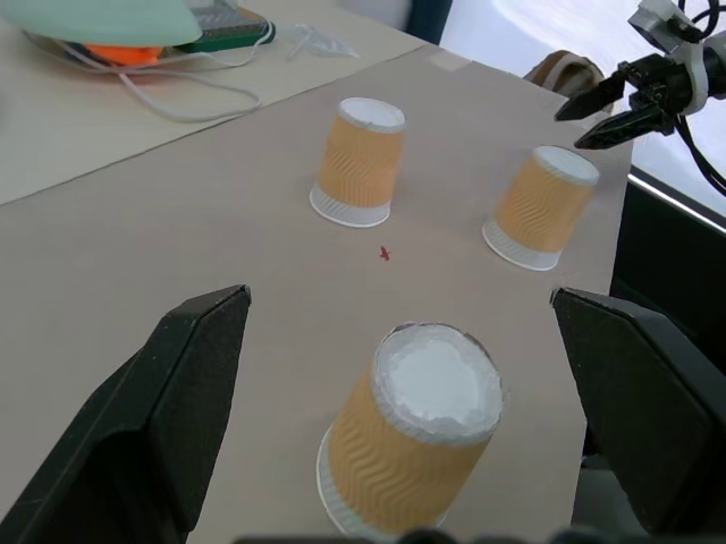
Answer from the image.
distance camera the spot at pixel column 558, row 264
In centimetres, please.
About 39.9 cm.
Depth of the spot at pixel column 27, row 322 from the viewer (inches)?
Roughly 9.5 in from the viewpoint.
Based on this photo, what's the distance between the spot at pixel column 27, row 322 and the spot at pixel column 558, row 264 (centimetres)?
About 39.4 cm apart.
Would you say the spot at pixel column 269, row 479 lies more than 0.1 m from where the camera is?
Yes
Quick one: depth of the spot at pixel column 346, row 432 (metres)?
It's about 0.183 m away.
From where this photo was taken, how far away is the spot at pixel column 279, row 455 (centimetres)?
The depth is 21.8 cm.
